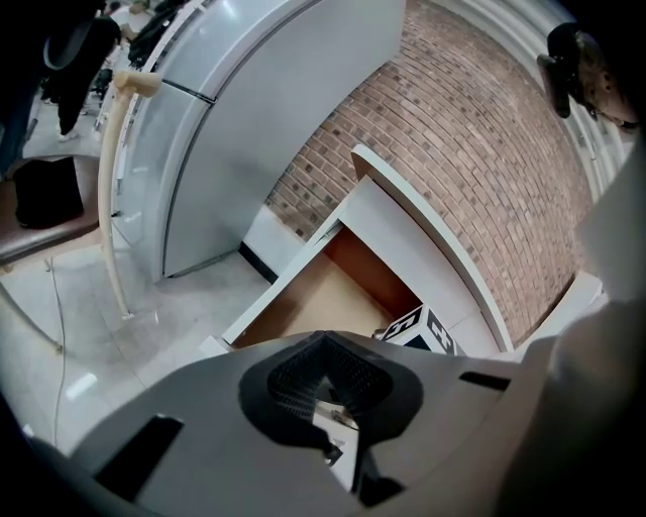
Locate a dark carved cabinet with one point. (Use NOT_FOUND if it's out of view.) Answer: NOT_FOUND
